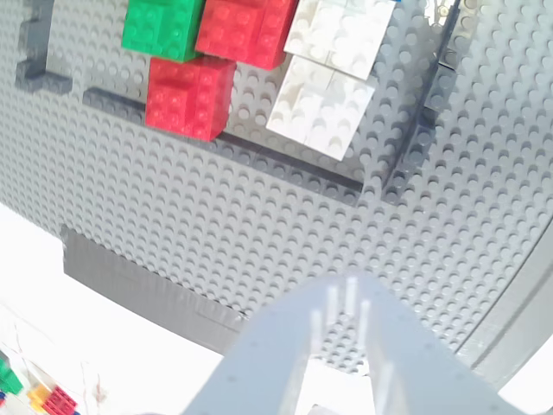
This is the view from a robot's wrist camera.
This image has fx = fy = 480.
What's the distance from my viewpoint to point (404, 44)? -> Approximately 17.5 centimetres.
Looking at this photo, what's the depth of point (25, 304)? -> Approximately 34.5 centimetres.
Which is closer to the camera if you compare point (399, 283) and point (441, 22)? -> Point (441, 22).
Find which of point (327, 53) and point (78, 393) lies farther from the camera. -> Point (78, 393).
Between point (25, 304) and point (327, 53), how far is it? -> Approximately 35.5 centimetres.
i need the depth for point (451, 40) -> Approximately 15.3 centimetres.
